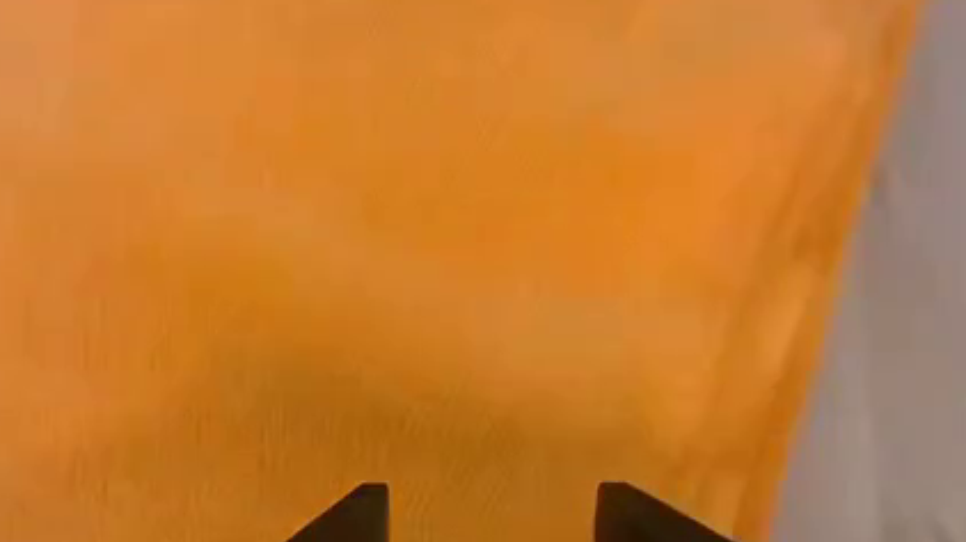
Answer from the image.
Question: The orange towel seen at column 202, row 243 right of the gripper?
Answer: No

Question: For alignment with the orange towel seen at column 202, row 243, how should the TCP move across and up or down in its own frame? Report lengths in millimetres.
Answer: Left by 54 millimetres and up by 31 millimetres

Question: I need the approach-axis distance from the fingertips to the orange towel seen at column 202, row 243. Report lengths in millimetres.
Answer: ~46 millimetres

